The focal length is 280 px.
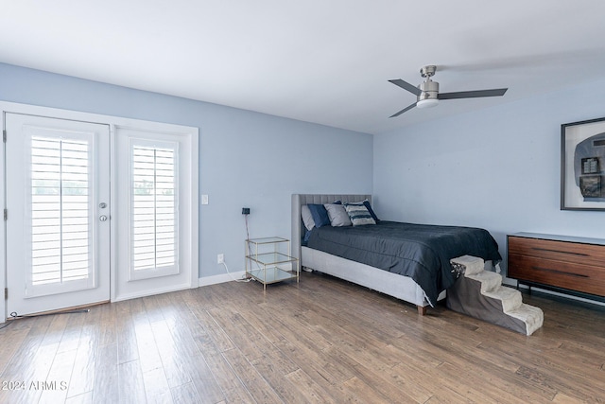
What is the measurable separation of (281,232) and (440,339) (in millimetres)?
2647

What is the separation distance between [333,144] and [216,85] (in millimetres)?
2459

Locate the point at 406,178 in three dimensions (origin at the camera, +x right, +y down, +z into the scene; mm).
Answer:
(1906, -435, 5121)

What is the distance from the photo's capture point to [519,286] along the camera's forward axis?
3654 mm

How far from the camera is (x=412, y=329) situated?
2547 mm

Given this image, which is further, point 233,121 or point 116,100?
point 233,121

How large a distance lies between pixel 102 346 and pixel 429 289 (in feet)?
9.58

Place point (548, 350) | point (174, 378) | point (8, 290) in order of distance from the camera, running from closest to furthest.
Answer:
point (174, 378), point (548, 350), point (8, 290)

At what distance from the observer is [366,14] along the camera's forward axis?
1.97 metres

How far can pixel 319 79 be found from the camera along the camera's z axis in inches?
119

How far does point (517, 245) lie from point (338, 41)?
3.15 meters

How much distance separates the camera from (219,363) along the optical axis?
79.2 inches

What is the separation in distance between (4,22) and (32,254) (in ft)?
6.65

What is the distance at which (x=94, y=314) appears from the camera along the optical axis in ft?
9.30

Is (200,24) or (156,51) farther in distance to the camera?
(156,51)

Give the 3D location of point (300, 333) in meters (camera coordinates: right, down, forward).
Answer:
(-0.02, 1.16, 2.46)

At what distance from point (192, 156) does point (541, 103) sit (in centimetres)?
448

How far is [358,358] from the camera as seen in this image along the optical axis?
2.08 metres

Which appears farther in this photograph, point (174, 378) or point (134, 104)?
point (134, 104)

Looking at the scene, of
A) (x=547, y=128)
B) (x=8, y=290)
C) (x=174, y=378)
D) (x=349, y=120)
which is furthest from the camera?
(x=349, y=120)

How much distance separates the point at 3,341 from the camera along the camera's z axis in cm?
230

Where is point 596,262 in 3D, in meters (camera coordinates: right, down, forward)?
(2.94, 0.61, 2.79)

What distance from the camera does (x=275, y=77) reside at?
9.75 ft
